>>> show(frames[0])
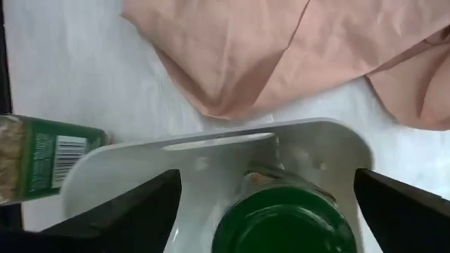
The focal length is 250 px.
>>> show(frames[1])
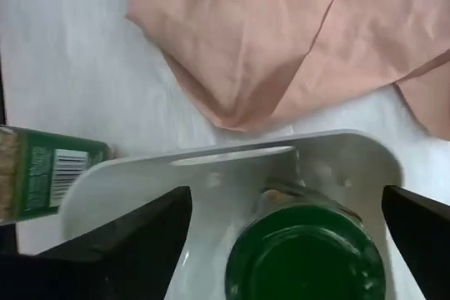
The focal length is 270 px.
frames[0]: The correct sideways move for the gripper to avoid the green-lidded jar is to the right.
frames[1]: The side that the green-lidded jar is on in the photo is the left.
